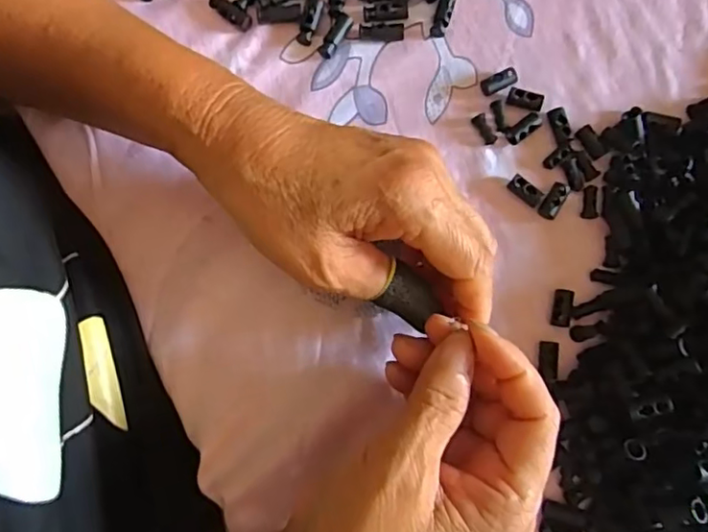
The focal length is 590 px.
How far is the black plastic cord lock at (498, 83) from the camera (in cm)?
31.5
